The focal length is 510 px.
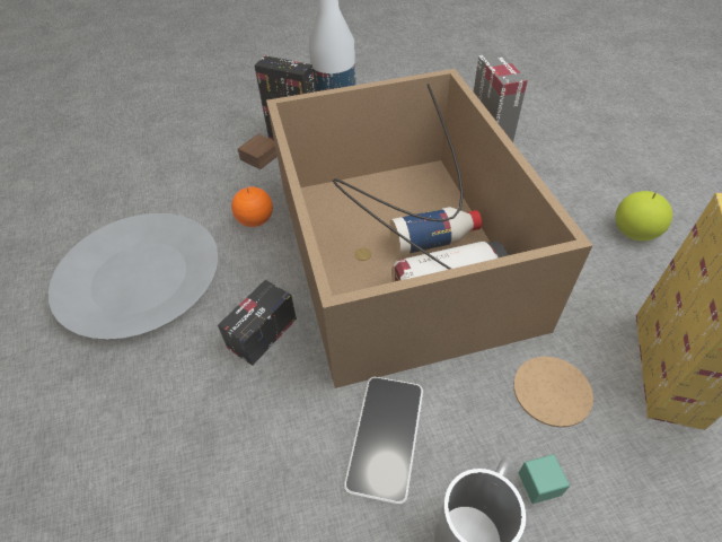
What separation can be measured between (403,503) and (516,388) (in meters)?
0.196

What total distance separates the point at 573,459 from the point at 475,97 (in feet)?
1.651

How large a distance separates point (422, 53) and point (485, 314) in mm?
809

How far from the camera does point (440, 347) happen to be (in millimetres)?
633

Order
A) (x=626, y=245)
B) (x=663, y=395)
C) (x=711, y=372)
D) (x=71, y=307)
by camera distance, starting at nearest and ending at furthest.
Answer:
1. (x=711, y=372)
2. (x=663, y=395)
3. (x=71, y=307)
4. (x=626, y=245)

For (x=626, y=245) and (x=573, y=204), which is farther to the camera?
(x=573, y=204)

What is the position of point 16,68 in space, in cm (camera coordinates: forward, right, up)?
(120.3, -81.2, 47.7)

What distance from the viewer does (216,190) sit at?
35.24 inches

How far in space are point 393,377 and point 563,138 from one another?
1.976ft

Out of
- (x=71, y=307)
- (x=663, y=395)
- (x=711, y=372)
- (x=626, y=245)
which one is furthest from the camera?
(x=626, y=245)

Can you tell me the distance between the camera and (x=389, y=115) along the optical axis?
2.711ft

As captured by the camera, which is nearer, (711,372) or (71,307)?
(711,372)

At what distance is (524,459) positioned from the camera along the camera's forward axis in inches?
22.70

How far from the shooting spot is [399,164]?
2.975 feet

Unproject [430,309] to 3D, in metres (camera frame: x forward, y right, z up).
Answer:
(0.565, 0.077, -0.043)

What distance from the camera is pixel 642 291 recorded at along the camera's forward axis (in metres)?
0.723

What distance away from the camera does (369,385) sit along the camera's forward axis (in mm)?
632

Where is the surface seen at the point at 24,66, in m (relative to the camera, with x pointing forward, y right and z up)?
(1.209, -0.797, 0.485)

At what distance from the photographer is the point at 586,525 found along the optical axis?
1.739 feet

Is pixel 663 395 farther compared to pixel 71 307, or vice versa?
pixel 71 307

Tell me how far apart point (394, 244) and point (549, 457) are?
0.368 meters

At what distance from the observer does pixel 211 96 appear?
1.096 meters

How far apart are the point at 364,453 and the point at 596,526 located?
9.88 inches
